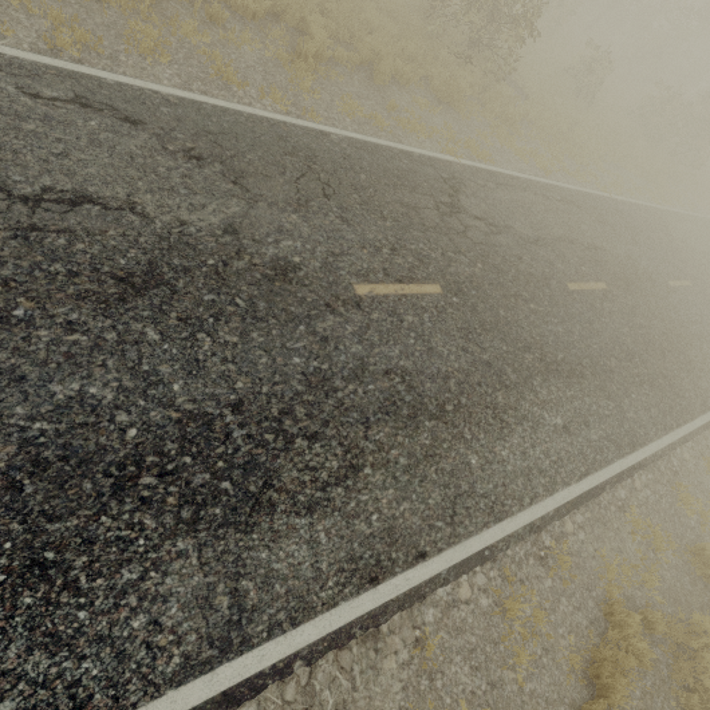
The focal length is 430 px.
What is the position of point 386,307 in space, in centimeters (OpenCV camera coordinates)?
(47, -73, 632)

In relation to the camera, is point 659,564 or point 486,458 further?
point 659,564

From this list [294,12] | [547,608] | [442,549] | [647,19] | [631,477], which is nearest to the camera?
[442,549]

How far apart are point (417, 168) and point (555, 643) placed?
323 inches

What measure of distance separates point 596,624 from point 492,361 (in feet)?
12.6

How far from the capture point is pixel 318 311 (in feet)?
18.5

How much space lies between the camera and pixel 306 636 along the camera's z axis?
4.12 metres

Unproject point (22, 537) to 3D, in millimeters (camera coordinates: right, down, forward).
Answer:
(-2525, 1371, 3345)

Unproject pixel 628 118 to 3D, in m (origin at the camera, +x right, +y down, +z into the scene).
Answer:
(13.77, -11.94, 20.82)

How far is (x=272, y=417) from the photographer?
473cm

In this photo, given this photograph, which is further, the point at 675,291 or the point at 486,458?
the point at 675,291

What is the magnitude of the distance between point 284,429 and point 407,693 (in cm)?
288

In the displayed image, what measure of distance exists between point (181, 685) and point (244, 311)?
137 inches

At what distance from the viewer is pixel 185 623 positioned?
3.68 metres

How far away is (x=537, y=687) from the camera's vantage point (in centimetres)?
527

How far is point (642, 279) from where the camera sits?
11906 mm

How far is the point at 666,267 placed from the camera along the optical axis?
44.0 ft

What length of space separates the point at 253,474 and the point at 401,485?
1.81m

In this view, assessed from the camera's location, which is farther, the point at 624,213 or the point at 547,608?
the point at 624,213

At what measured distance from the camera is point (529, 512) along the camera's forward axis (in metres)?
6.17

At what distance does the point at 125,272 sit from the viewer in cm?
455

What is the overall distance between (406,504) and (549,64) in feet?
66.5

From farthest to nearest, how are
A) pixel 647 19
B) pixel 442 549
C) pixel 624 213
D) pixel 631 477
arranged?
pixel 647 19 → pixel 624 213 → pixel 631 477 → pixel 442 549
